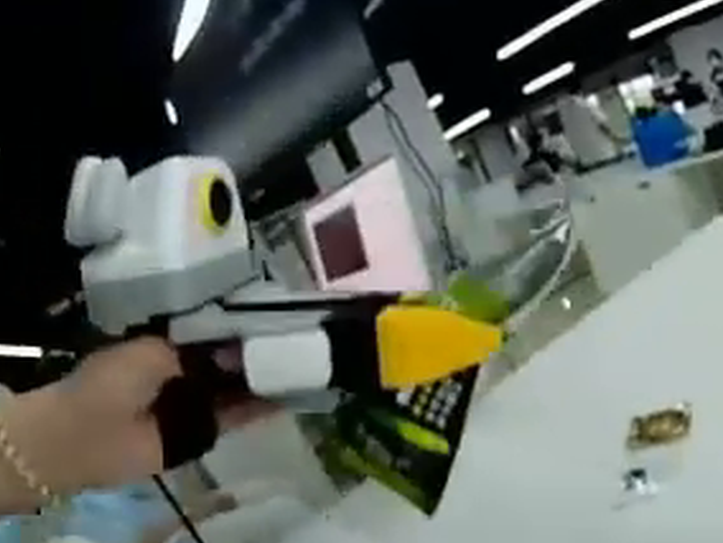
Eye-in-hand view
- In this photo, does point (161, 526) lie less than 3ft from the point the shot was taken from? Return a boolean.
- False
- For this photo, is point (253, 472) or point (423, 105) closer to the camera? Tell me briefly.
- That would be point (253, 472).
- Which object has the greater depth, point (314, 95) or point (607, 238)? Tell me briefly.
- Point (607, 238), it's more distant.
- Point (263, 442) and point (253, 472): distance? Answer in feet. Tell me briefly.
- Straight line: 0.4ft.
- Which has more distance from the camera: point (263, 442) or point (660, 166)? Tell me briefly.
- Point (660, 166).
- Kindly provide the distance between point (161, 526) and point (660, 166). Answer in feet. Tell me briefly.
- It's about 9.2ft.
